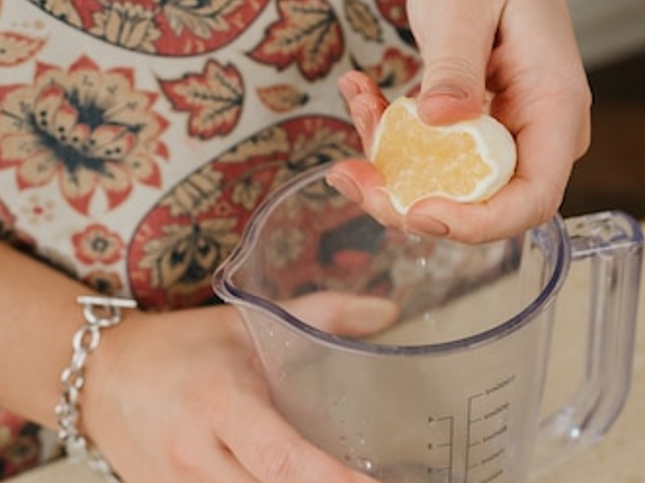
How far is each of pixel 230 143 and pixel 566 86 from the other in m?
0.25

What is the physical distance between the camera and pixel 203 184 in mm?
774

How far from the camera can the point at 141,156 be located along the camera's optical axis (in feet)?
2.47

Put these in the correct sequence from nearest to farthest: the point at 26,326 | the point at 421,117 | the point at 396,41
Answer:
the point at 421,117
the point at 26,326
the point at 396,41

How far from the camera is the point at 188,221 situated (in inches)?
30.8

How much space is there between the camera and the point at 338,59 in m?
0.80

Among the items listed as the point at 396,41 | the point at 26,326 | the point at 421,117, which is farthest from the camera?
the point at 396,41

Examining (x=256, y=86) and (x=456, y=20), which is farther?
(x=256, y=86)

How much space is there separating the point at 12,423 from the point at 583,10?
184cm

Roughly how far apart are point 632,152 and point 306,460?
1.81m

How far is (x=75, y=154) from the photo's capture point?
74 cm

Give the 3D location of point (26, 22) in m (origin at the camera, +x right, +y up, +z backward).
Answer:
(-0.17, 0.13, -0.69)

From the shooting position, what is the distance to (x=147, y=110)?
737 mm

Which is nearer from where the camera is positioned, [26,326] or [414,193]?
[414,193]

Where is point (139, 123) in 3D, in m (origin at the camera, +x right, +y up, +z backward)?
(-0.11, 0.07, -0.74)

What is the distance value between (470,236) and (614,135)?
1841 mm

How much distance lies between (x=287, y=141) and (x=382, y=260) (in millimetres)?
155

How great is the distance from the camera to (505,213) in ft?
1.72

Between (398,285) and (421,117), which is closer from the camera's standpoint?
(421,117)

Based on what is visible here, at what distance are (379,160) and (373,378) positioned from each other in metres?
0.11

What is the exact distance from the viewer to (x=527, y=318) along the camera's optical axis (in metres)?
0.51

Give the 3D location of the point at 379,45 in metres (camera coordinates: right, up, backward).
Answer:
(0.04, 0.14, -0.81)

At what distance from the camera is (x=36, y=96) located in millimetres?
714
